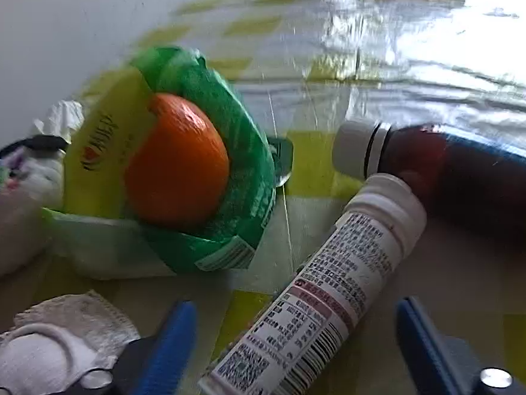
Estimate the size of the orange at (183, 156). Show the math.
True span: about 4.9 cm
Edges: (158, 224), (201, 110)
Span in pixels = sqrt((201 - 158)^2 + (224 - 110)^2) = 122 px
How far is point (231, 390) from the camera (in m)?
0.10
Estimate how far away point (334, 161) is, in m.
0.17
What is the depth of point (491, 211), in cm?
12.7
